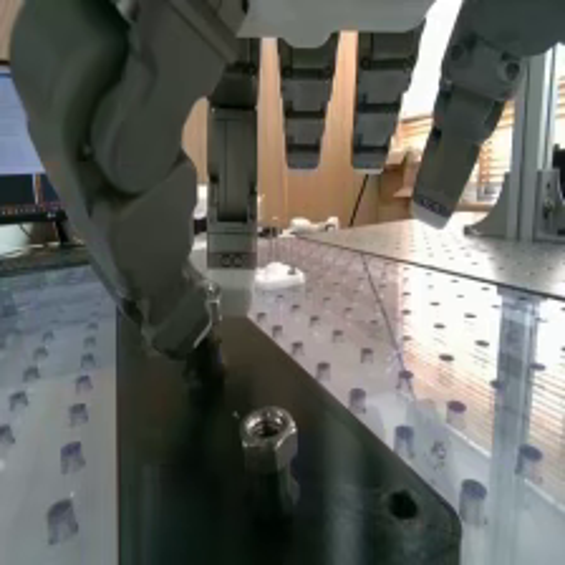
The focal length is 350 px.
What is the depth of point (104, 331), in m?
0.21
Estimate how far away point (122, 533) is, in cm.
7.6
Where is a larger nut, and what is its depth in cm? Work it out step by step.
Location: (268, 455)
Endpoints: (243, 440), (296, 440)
Span in the image = 296 - 243 = 53 px
Real span ≈ 1.2 cm
Distance = focal length * real span / span in the image = 350 * 1.2 / 53 = 7.9 cm
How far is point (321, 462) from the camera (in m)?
0.09
